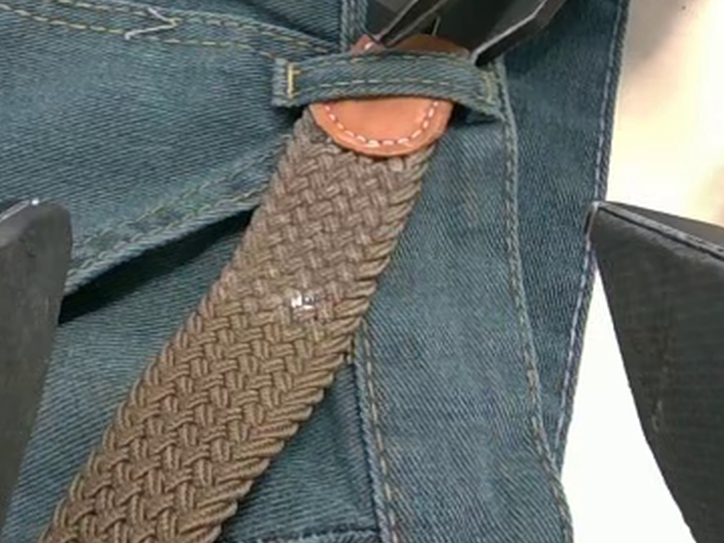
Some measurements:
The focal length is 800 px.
- the braided belt near [234, 375] camera distance: 147 millimetres
- pixel [83, 37] camera distance: 171 millimetres
- pixel [312, 169] camera distance: 168 millimetres
